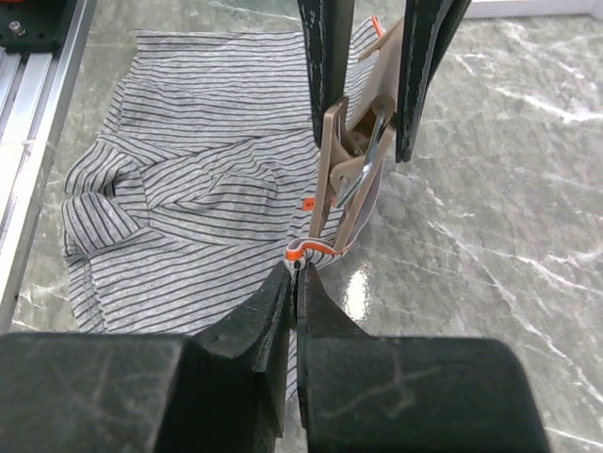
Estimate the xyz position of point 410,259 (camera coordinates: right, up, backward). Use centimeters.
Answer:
(7.4, -2.5, -27.0)

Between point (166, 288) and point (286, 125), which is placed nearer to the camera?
point (166, 288)

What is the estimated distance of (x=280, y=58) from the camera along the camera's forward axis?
1.137 ft

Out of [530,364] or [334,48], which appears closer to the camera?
[334,48]

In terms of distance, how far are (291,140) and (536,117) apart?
21.3cm

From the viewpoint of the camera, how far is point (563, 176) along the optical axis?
296mm

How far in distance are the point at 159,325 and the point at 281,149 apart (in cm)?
16.2

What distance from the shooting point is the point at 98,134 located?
0.316 meters

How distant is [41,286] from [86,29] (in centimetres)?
26.2

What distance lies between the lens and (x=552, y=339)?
24.7 centimetres

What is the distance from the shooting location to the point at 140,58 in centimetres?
35.0

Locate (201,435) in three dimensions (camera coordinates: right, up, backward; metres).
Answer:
(-0.012, -0.023, -0.040)

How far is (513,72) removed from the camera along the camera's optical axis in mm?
338

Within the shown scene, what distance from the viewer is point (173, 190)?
0.292 m

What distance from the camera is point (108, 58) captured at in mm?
350

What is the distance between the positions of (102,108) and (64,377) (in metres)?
0.357

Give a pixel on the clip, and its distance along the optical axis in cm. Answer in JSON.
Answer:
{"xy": [350, 160], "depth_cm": 12.6}

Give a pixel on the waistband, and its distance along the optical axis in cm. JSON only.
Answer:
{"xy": [316, 249], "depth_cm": 14.4}

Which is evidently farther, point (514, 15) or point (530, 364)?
point (514, 15)
